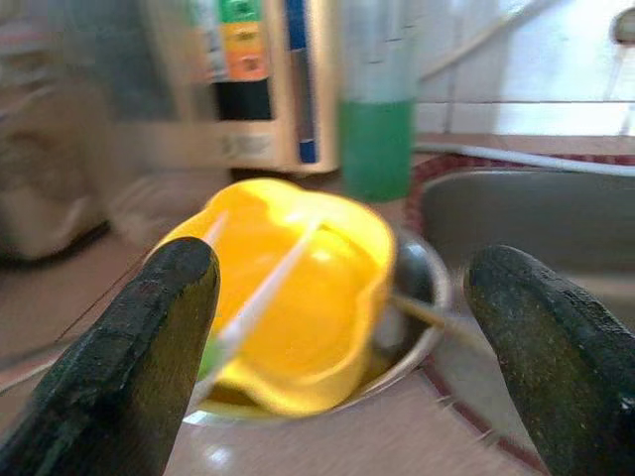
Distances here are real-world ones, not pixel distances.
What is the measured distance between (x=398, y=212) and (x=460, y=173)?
124 millimetres

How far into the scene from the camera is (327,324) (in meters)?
0.18

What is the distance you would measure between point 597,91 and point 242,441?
483 millimetres

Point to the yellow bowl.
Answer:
[298,297]

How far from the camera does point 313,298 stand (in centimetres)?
19.8

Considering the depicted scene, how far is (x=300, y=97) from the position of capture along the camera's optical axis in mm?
310

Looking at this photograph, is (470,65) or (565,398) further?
(470,65)

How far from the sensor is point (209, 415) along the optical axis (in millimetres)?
147

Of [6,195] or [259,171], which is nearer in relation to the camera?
[6,195]

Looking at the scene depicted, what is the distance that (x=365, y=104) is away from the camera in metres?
0.29

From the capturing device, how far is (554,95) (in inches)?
17.00

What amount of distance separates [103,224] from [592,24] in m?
0.49

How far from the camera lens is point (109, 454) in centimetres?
5.6

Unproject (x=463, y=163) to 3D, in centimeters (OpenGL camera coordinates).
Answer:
(14.8, 7.8, -40.7)

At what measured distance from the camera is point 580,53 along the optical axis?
40.7cm

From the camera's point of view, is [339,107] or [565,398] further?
[339,107]

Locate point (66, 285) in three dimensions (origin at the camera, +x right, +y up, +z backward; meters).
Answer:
(-0.166, -0.030, -0.260)

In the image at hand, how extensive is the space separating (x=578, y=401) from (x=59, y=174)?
0.30 meters
